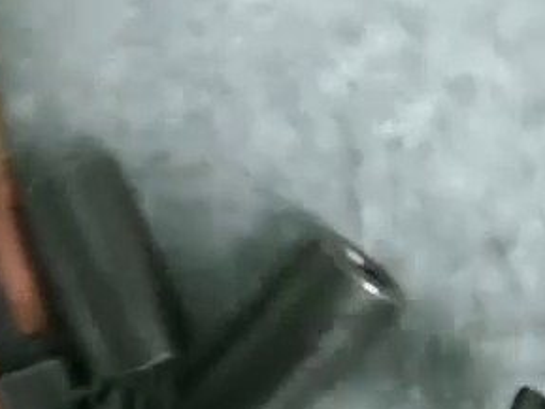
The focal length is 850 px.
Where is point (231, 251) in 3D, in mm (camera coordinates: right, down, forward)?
(-7, 8, 136)

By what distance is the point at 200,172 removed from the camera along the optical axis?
0.14m

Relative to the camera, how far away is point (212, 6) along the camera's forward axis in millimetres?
136

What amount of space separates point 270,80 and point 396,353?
0.154ft

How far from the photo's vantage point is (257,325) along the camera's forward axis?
125 millimetres

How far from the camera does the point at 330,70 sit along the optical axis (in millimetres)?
133

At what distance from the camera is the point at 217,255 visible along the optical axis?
0.14 metres

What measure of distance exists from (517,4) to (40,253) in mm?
80

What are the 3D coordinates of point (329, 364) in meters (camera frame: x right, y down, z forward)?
(0.008, 0.024, 0.125)

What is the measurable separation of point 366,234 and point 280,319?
0.065ft

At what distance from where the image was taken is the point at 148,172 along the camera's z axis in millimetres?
139

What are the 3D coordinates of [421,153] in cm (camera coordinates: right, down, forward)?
(2.2, -0.8, 13.1)

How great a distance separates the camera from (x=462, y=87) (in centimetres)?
13.0

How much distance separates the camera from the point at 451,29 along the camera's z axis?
0.427 ft

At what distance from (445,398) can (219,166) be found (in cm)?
5.0

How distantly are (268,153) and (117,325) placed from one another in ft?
0.12

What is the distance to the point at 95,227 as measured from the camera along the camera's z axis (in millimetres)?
128

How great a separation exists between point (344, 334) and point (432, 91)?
0.127 feet
